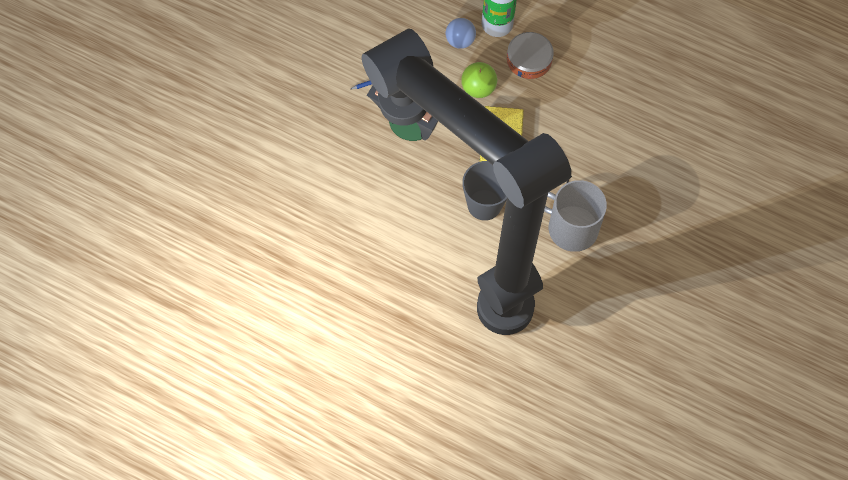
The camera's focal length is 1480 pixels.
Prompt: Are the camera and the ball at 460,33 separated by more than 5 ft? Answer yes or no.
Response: Yes

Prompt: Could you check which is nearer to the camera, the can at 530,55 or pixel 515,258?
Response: Pixel 515,258 is closest.

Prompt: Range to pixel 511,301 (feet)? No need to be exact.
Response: The depth is 8 ft.

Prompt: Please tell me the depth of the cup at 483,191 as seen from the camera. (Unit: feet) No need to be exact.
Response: The camera is 9 ft from the cup at 483,191.

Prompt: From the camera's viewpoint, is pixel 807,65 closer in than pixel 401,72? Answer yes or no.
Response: No

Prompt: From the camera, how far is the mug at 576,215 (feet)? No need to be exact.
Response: The camera is 9 ft from the mug at 576,215.

